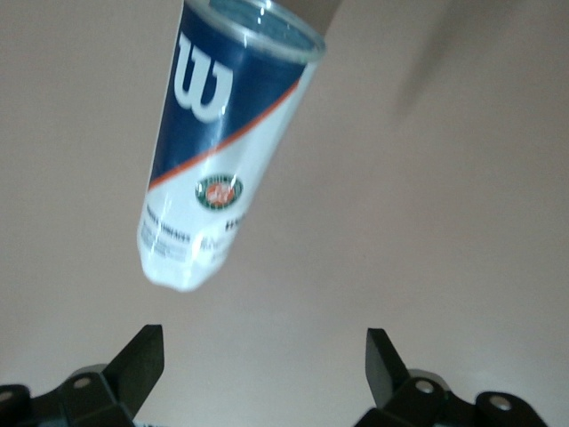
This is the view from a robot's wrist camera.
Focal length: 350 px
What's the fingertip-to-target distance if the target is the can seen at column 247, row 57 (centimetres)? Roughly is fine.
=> About 14 centimetres.
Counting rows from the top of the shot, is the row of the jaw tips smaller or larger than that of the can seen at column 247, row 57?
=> Larger.
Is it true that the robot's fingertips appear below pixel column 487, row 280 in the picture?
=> Yes.
